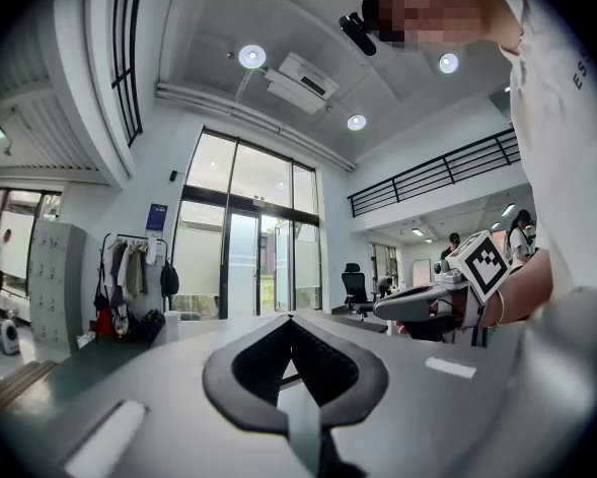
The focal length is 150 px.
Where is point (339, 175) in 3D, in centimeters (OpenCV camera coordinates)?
(140.4, -220.0, 501.1)

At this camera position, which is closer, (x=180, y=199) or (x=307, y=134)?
(x=180, y=199)

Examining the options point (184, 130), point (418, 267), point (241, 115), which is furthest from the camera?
point (418, 267)

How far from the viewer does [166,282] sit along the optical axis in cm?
163.2

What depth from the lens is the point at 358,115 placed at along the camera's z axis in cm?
316.9

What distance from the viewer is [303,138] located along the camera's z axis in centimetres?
375.1

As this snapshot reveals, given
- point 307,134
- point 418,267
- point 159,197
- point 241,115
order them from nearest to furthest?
point 159,197 → point 241,115 → point 307,134 → point 418,267

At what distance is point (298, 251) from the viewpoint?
12.441 feet

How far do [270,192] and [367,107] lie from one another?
3.858 m

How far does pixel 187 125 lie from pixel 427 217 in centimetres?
653.3

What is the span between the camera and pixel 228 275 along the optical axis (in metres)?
2.727

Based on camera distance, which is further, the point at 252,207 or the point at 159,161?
the point at 252,207

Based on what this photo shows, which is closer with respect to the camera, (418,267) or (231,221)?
(231,221)

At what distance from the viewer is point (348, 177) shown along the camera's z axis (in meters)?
5.189

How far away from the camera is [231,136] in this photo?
3221 millimetres

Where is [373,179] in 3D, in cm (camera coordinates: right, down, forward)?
(232.2, -184.7, 434.8)

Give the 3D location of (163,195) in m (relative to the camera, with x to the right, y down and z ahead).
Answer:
(-2.226, -0.743, 1.981)

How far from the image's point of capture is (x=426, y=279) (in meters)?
5.771

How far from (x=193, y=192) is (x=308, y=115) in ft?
12.764

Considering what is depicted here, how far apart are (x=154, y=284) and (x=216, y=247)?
4.150ft

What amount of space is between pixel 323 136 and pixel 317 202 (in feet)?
7.951

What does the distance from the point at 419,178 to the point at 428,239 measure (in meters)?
3.597

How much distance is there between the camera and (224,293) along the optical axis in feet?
8.463
